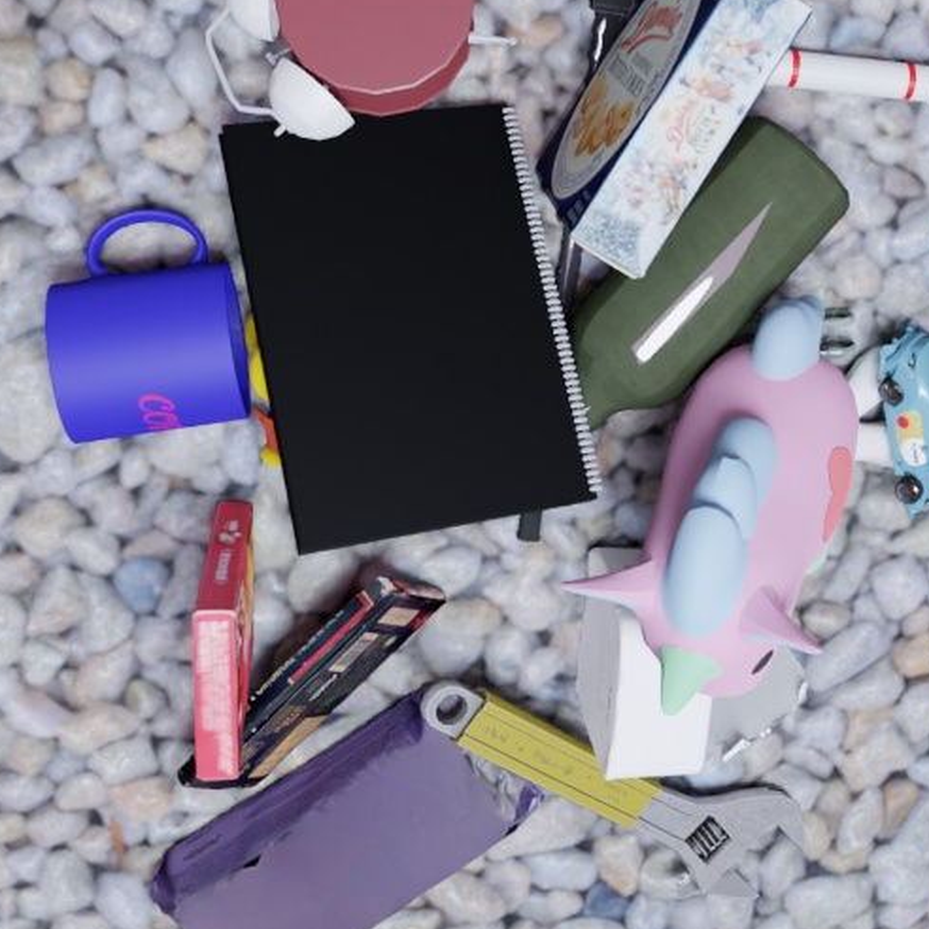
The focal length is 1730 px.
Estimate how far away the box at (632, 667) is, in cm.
94.5
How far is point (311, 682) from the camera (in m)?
0.92
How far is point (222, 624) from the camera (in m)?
0.86
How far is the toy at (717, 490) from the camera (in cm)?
84.1
